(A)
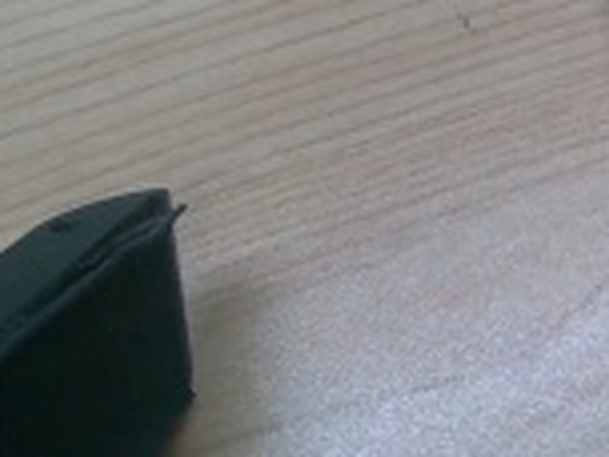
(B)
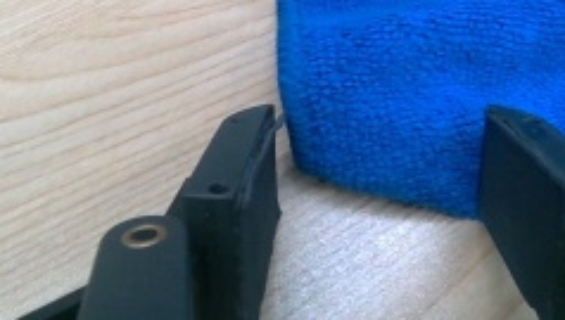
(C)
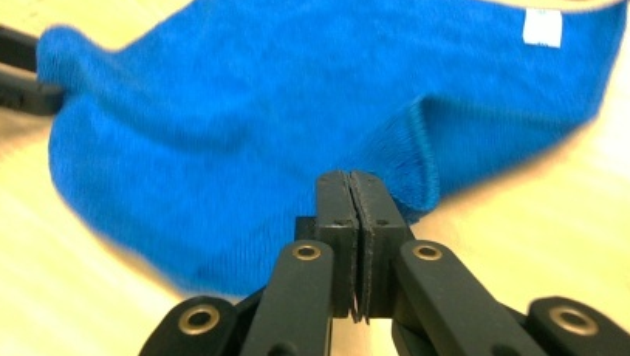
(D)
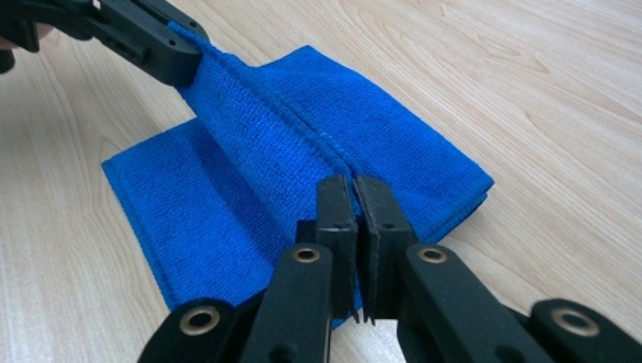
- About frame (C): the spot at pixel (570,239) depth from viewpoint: 14.7 cm
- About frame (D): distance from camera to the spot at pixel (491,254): 16.2 cm
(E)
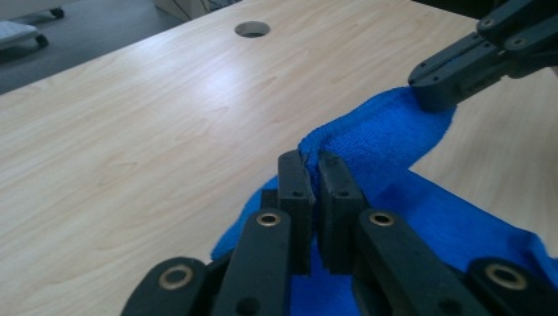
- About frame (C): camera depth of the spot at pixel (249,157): 18.3 cm
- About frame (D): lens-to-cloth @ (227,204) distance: 17.2 cm
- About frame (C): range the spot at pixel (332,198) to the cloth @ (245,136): 11.1 cm
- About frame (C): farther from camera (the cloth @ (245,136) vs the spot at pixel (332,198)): the cloth @ (245,136)
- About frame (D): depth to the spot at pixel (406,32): 27.4 cm
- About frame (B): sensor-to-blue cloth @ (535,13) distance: 10.3 cm
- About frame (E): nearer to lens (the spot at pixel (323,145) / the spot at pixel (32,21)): the spot at pixel (323,145)
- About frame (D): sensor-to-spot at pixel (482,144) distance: 20.2 cm
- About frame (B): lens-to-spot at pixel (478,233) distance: 10.3 cm
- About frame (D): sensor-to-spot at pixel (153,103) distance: 23.3 cm
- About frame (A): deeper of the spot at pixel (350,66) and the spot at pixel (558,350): the spot at pixel (350,66)
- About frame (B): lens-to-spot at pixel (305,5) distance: 12.8 cm
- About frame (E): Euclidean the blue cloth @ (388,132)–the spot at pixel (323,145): 4.5 cm
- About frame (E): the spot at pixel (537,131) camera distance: 26.7 cm
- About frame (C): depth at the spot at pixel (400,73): 21.2 cm
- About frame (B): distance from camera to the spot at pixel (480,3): 10.6 cm
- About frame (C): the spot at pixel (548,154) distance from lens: 17.1 cm
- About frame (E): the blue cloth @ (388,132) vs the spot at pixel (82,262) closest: the blue cloth @ (388,132)
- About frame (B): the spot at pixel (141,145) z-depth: 12.0 cm
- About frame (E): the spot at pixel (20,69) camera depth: 133.8 cm
